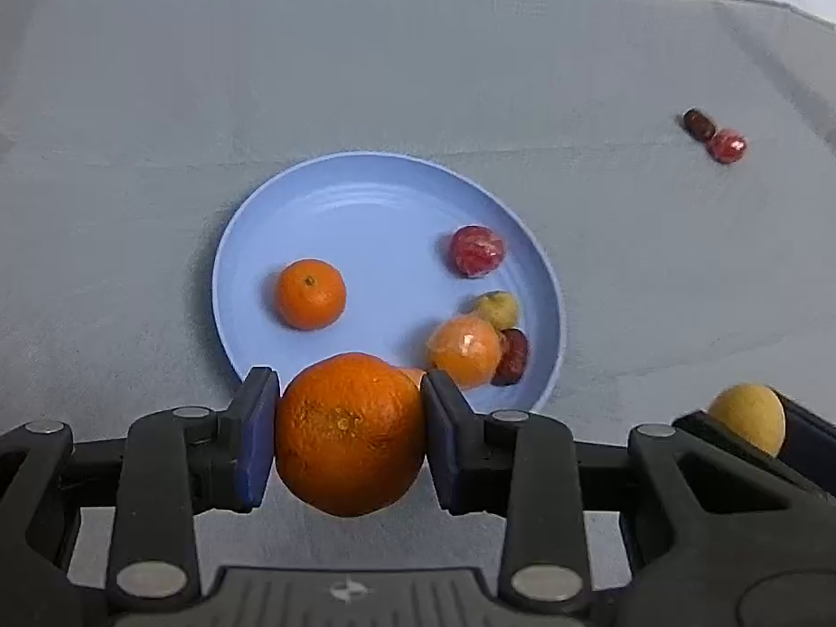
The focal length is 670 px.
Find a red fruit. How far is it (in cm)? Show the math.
Location: (475, 248)
Opposite edges: (449, 251), (505, 251)
Apparent size = 505 - 449 = 56 px
Actual size ≈ 3.3 cm
Depth = focal length × actual size / apparent size = 670 × 3.3 / 56 = 39.5 cm
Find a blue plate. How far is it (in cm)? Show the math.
Location: (380, 216)
Opposite edges: (216, 253), (561, 298)
Apparent size = √((561 - 216)² + (298 - 253)²) = 348 px
Actual size ≈ 19.9 cm
Depth = focal length × actual size / apparent size = 670 × 19.9 / 348 = 38.3 cm
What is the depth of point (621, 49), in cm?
57.5
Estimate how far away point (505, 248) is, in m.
0.394
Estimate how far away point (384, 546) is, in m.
0.301
